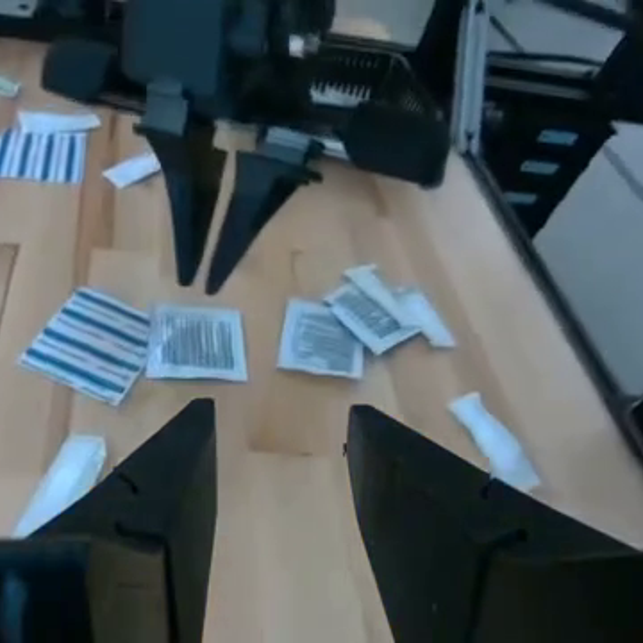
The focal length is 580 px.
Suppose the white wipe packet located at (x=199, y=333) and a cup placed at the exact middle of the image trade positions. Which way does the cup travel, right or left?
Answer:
left
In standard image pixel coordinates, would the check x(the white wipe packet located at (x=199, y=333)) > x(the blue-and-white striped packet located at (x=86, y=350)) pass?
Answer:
yes
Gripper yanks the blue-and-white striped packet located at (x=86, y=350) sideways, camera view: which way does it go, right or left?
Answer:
right
